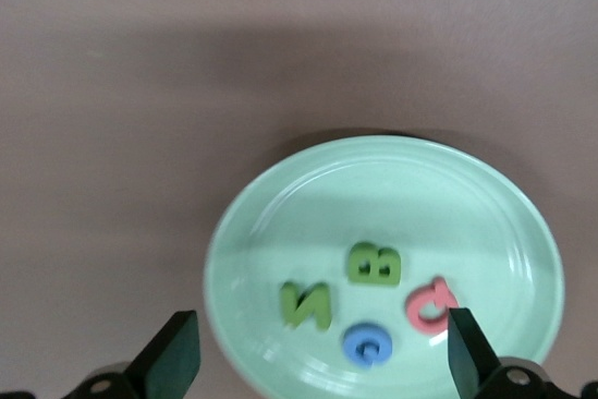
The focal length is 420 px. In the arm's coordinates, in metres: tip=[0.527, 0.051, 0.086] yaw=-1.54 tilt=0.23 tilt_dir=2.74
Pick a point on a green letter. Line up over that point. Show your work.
Green letter: at (299, 306)
Spot straight below the gripper: (344, 217)
Offset right in the picture ≈ -0.030 m
Offset up in the picture ≈ -0.061 m
Picture right, in the arm's axes = (cos(yaw), sin(yaw)) = (cos(-1.54), sin(-1.54)) = (0.031, -1.000)
Picture up, in the arm's axes = (-sin(yaw), cos(yaw)) = (1.000, 0.031)
Move = offset right × picture right + offset up × picture up = -0.030 × (0.031, -1.000) + (-0.061) × (1.000, 0.031) = (-0.062, 0.028) m
New position = tip + move = (0.527, 0.051) + (-0.062, 0.028) = (0.465, 0.079) m
Length of the move = √((-0.062)² + 0.028²) = 0.068 m
Lined up before the move (within 0.02 m)? 0.068 ≥ 0.02, so no
